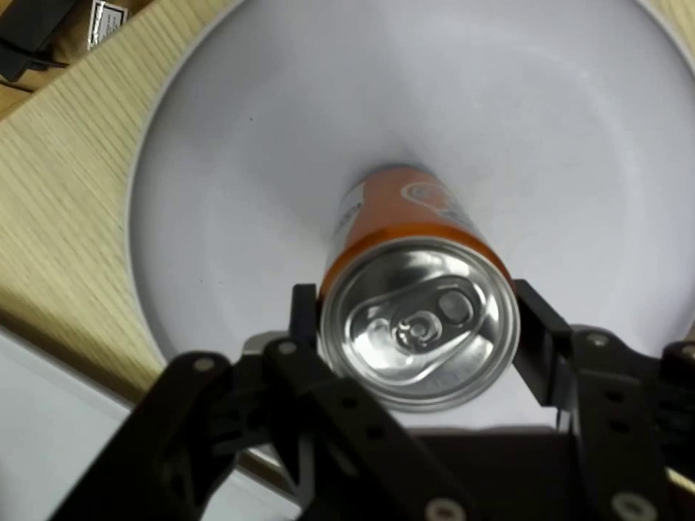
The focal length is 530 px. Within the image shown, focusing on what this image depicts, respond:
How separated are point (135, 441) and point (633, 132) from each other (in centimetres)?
23.2

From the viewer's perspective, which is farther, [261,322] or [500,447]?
[261,322]

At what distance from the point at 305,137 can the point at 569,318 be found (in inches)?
6.16

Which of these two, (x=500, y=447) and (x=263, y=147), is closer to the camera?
(x=500, y=447)

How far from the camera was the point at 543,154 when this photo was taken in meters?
0.24

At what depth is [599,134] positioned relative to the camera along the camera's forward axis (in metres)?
0.24

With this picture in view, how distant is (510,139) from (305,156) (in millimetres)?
90

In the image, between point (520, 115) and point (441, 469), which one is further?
point (520, 115)

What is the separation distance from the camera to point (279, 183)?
239 millimetres

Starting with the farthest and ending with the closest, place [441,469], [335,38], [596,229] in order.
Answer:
[596,229] > [335,38] > [441,469]

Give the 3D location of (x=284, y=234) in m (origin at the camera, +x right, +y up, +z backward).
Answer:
(-0.030, 0.013, -0.248)

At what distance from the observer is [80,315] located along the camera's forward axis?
26.2cm

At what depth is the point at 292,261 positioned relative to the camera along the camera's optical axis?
0.831 ft

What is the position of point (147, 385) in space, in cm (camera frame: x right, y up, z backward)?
(-10.8, -6.7, -27.9)

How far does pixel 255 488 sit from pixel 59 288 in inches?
5.81

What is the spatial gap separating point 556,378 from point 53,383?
0.824ft

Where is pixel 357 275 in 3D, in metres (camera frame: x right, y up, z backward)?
(0.003, -0.004, -0.146)

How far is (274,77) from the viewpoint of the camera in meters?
0.22

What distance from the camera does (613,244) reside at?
0.837 ft

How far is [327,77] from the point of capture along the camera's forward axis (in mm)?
224

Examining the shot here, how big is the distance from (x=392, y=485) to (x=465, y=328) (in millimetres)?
80

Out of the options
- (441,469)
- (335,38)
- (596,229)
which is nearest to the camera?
(441,469)

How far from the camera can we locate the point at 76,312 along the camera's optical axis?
26.2 cm
